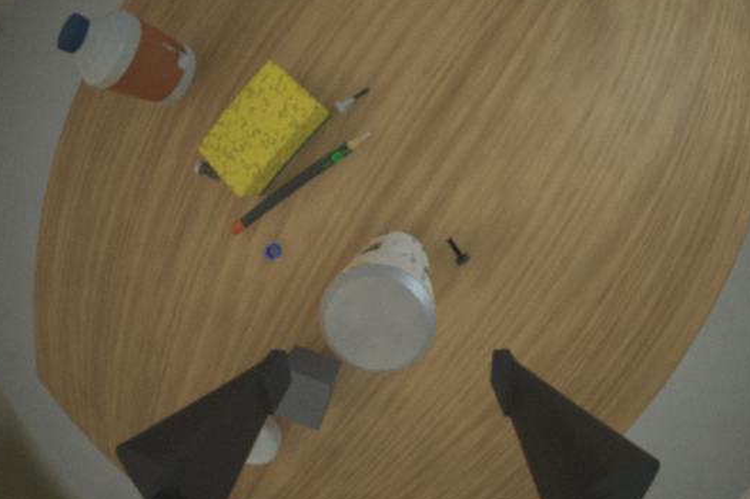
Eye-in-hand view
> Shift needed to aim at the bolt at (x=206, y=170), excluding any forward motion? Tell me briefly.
Move 17.3 centimeters left and 9.8 centimeters up.
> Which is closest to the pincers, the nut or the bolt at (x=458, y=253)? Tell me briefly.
The bolt is closer.
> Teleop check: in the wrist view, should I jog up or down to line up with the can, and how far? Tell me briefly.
About 2.7 centimeters up.
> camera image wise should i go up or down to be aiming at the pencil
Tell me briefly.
Up from the camera's view.
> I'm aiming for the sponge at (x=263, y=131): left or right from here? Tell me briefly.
Pretty sure it's left.
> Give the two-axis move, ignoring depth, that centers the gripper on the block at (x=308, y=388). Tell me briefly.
Adjust 7.4 centimeters left and 8.2 centimeters down.
